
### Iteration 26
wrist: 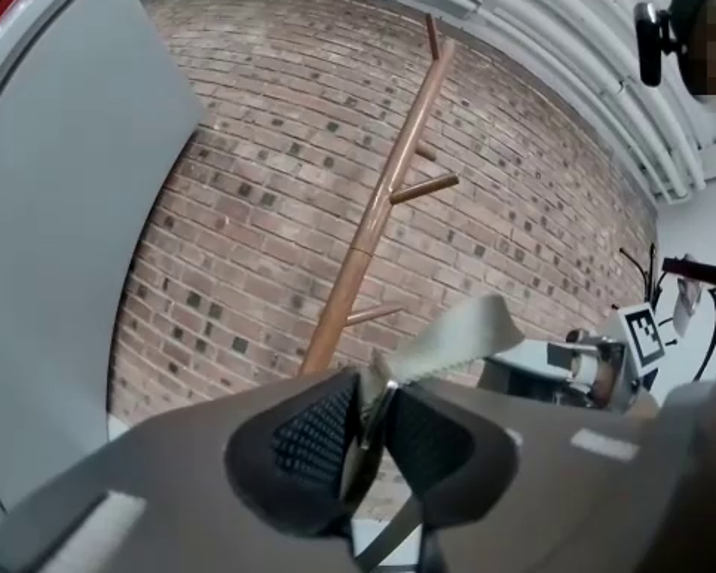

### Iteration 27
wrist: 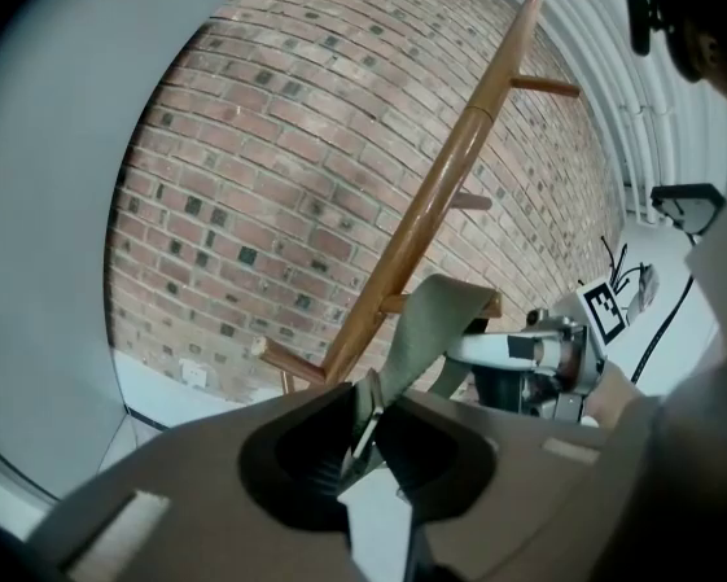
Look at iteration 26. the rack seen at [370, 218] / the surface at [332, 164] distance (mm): 429
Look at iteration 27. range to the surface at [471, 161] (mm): 140

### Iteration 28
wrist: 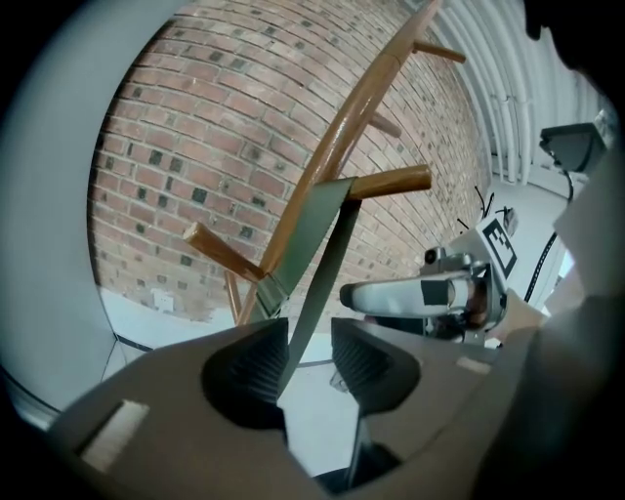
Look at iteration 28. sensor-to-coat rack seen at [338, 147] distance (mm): 119
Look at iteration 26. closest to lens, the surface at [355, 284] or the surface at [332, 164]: surface at [355, 284]
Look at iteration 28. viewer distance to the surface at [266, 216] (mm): 460
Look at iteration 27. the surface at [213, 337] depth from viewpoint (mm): 488
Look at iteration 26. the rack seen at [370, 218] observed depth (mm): 273
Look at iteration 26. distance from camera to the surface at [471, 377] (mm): 665
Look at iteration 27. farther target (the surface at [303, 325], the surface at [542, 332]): surface at [303, 325]
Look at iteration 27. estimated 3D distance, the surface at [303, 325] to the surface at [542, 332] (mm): 526
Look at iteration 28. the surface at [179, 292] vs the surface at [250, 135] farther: surface at [179, 292]
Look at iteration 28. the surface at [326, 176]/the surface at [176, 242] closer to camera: surface at [326, 176]
